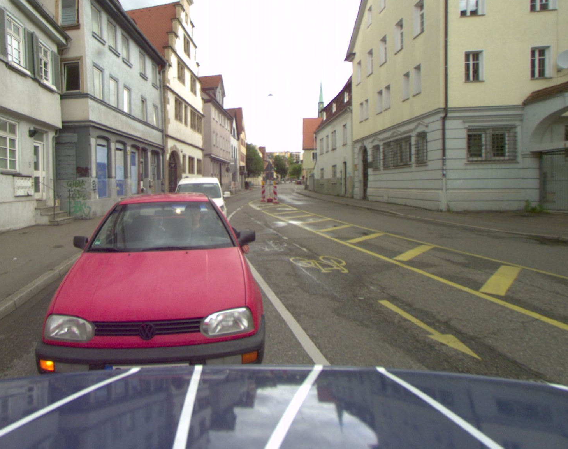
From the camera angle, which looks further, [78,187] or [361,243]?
[78,187]

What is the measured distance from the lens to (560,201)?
718 inches

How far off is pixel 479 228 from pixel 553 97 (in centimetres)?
662

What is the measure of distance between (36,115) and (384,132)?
19324 mm

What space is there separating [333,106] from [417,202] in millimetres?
19958

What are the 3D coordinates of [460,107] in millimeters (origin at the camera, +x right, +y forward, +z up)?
(7248, 17109, 5140)

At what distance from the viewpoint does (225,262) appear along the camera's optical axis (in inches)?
133

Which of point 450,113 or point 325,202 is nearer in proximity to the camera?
point 450,113

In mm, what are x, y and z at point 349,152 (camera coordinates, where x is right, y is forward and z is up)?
(4826, 30153, 5890)

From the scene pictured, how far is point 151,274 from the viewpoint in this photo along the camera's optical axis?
288cm

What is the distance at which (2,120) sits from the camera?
839 centimetres

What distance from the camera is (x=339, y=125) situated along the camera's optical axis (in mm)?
32850

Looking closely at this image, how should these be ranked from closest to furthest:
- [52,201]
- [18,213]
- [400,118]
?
[18,213] → [52,201] → [400,118]

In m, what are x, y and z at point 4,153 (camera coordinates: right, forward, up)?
(-8.18, 8.65, 2.01)

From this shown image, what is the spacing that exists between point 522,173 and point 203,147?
2376 centimetres

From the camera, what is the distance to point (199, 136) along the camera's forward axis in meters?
31.0

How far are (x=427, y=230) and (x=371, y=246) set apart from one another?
432 centimetres

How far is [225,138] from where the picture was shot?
4317cm

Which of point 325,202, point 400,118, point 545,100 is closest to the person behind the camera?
point 545,100

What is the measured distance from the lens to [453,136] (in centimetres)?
1745

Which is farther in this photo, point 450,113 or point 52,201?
point 450,113

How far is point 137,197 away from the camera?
57.4ft

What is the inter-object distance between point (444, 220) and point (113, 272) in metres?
15.0
